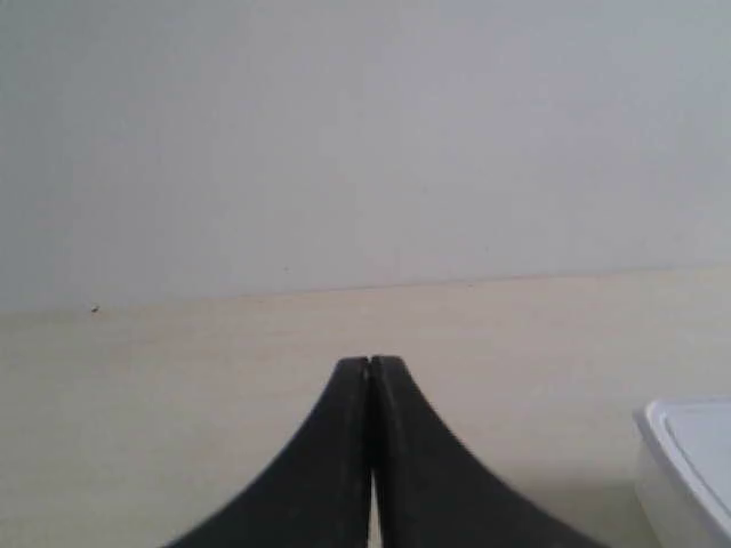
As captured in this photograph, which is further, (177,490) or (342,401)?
(177,490)

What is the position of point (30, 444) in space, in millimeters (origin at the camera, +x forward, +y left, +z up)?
(456, 267, -157)

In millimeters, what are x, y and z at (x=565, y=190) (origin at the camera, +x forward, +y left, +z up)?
(689, -247, 72)

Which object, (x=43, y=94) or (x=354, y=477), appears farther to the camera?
(x=43, y=94)

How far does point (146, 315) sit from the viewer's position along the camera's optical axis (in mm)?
664

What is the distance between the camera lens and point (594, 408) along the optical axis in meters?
0.473

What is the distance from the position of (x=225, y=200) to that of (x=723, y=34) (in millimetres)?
592

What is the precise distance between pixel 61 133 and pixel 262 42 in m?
0.241

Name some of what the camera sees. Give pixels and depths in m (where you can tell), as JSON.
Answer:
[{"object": "table", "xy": [173, 389], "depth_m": 0.518}, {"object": "wall", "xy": [366, 137], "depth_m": 0.642}, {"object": "white container", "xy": [685, 462]}]

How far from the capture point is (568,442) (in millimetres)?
434

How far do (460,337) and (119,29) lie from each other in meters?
0.474

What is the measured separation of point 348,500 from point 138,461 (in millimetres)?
422

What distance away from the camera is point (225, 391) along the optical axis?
1.683 feet

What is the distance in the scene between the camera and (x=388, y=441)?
0.276 feet

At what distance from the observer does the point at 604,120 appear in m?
0.659

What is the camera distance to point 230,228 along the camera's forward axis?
67.2 cm

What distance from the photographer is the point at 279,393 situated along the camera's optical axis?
1.660 feet

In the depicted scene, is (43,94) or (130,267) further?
(130,267)
